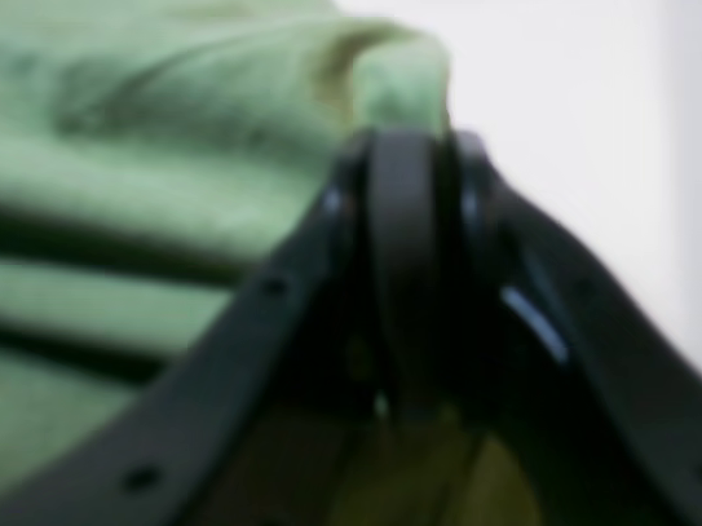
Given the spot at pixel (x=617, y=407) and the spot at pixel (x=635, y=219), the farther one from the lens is the spot at pixel (x=635, y=219).
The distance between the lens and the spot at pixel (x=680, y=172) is 0.190 m.
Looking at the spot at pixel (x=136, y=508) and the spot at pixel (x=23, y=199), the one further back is the spot at pixel (x=23, y=199).
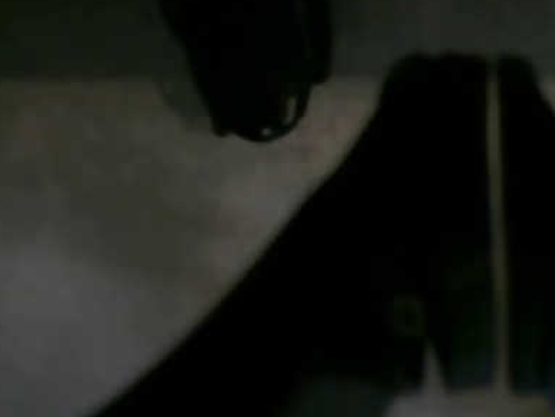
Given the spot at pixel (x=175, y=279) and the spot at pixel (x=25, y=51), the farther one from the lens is the spot at pixel (x=175, y=279).
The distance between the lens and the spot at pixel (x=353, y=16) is 0.650 m.
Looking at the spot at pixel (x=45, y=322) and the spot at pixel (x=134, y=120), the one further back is the spot at pixel (x=45, y=322).
